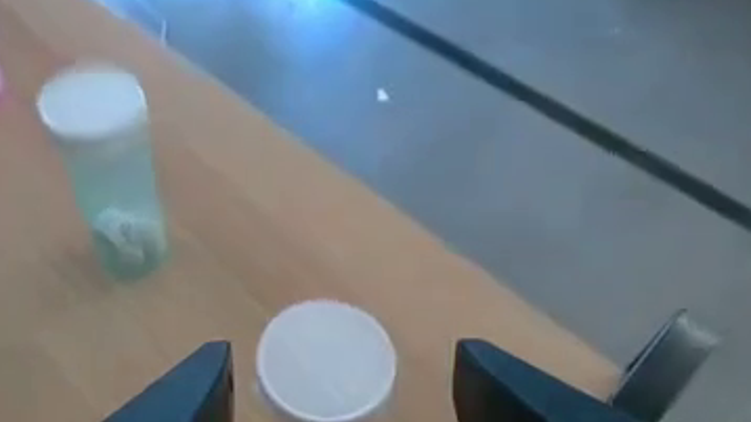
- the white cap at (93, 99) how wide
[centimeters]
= 2.5
